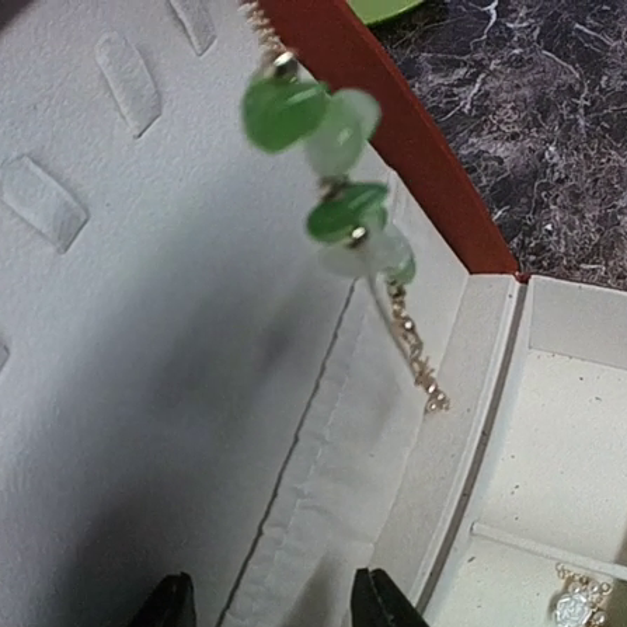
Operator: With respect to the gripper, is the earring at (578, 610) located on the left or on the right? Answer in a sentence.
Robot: The earring at (578, 610) is positioned to the gripper's right.
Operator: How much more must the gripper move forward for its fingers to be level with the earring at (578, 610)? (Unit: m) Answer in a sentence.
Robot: Ignoring sideways offset, the earring at (578, 610) is ahead of the fingertips along the approach axis by 0.02 metres.
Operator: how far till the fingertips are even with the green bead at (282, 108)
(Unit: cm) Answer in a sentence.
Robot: The forward distance from the fingertips along the gripper's pointing direction to the green bead at (282, 108) is 4 centimetres.
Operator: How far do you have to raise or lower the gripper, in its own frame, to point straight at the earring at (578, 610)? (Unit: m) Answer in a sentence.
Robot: The TCP, moving up or down in the end effector's frame to center on the earring at (578, 610), needs to go 0.06 metres down.
